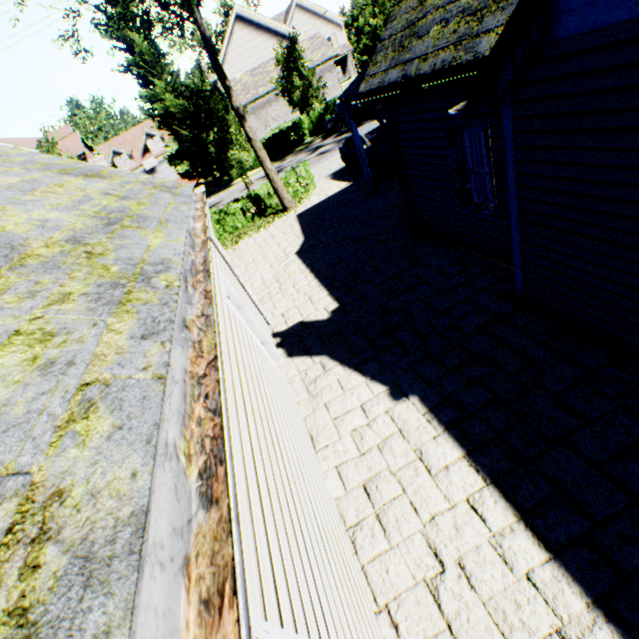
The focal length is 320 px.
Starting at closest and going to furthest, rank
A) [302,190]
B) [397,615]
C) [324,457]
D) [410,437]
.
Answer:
[397,615] < [410,437] < [324,457] < [302,190]

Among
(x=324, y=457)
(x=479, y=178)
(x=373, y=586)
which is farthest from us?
(x=479, y=178)

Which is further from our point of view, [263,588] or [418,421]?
[418,421]

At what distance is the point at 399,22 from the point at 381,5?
25407mm

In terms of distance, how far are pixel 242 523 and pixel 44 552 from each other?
124cm

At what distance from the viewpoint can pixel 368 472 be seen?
4.27 meters

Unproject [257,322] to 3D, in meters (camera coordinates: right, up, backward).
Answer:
(-1.27, -0.07, -6.48)

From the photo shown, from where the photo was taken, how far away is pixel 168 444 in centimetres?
122

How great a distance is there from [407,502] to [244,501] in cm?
263

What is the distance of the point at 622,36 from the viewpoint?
2547 mm

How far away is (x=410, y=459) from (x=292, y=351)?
349cm

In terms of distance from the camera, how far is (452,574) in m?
3.17

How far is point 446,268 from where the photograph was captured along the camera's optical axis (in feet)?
22.7

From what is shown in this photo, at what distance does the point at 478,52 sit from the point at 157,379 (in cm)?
546

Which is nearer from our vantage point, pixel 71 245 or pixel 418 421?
pixel 71 245

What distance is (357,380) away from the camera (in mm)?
5559

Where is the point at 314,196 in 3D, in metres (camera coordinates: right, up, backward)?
(-0.27, 5.95, -15.43)

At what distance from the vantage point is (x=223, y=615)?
0.79 meters

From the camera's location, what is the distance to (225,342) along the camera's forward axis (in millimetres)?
3504

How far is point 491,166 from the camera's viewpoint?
206 inches

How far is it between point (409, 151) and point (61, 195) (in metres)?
6.50

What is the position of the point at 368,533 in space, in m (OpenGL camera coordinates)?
(0.58, -2.51, -3.74)

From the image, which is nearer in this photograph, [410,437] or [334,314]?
[410,437]
